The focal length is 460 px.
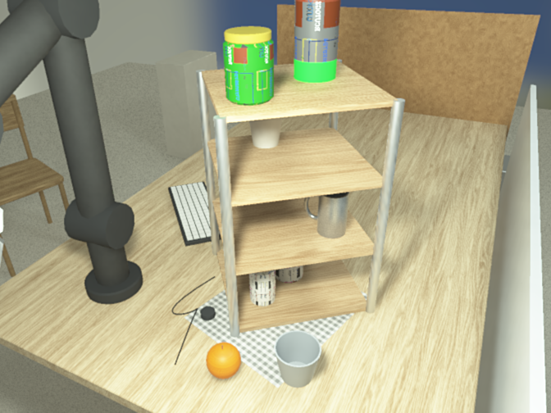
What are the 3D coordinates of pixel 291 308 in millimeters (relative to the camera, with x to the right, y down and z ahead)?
(37, 241, 1084)

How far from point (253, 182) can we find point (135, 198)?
2.525ft

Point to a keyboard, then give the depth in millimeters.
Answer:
[192, 212], 1443 millimeters

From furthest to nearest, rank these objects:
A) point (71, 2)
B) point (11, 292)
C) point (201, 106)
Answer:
point (11, 292) → point (201, 106) → point (71, 2)

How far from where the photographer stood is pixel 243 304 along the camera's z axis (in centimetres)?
109.5

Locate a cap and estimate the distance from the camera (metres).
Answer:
(207, 313), 1.064 metres

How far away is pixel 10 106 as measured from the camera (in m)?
2.522

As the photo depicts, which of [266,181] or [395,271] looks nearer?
[266,181]

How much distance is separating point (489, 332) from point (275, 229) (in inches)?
29.07

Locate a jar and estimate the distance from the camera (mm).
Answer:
[248, 65], 773 mm

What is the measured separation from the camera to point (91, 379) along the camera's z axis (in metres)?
0.920

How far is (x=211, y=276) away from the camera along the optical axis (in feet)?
3.938

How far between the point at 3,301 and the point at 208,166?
2.005 ft

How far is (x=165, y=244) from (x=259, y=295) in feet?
1.298

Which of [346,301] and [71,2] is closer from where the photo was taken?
[71,2]

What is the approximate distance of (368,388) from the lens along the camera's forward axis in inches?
35.82

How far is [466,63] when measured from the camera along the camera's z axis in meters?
2.060

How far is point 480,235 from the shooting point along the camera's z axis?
1.362m

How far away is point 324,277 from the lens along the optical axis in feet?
3.877

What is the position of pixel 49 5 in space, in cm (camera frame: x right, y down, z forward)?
(-39.0, -34.8, 77.7)
